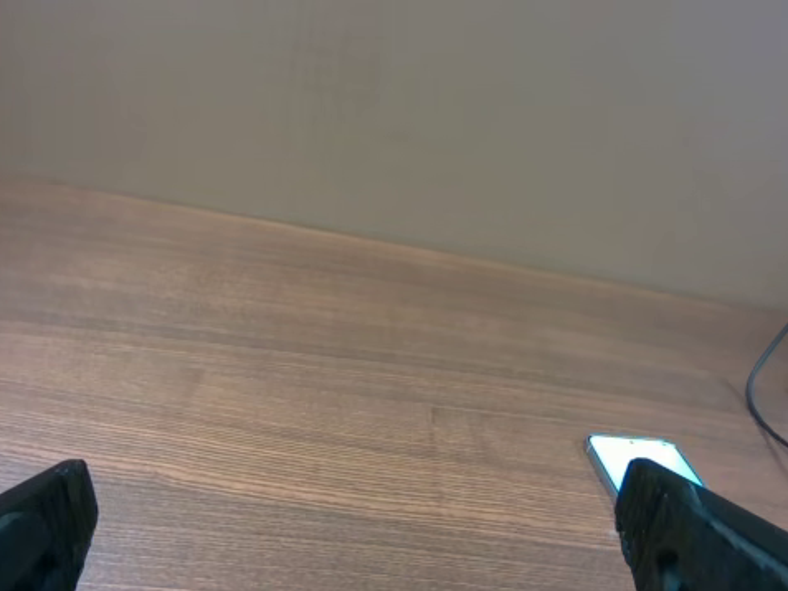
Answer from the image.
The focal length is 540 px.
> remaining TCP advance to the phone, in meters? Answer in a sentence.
Along where the gripper points, the separation between its tips and the phone is 0.218 metres.
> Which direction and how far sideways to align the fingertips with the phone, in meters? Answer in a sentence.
With respect to the gripper tips, the lateral displacement of the phone is 0.179 metres to the right.
